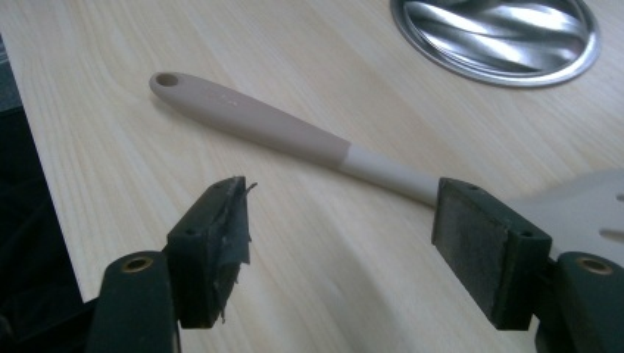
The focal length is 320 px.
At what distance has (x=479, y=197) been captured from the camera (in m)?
0.083

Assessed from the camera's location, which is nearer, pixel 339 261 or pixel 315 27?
pixel 339 261

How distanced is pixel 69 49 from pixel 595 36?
35.4 centimetres

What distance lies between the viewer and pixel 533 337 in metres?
0.123

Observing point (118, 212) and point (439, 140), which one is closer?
point (118, 212)

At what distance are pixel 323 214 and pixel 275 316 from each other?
2.03 inches

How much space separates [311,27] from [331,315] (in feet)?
0.601

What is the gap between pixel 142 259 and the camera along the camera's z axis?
0.065 m

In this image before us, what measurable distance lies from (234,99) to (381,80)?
0.302ft

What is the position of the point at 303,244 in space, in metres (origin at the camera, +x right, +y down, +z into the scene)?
(-0.004, 0.032, 0.151)

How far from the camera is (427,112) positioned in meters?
0.190

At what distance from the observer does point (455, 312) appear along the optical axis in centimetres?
14.0

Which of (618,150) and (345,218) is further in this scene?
(618,150)

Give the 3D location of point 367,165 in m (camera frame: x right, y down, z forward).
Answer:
(0.028, -0.005, 0.162)

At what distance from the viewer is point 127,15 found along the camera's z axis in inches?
8.68

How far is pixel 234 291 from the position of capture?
0.141 meters

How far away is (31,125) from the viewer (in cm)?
17.7

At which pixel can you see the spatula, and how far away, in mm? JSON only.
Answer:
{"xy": [295, 136], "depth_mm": 165}
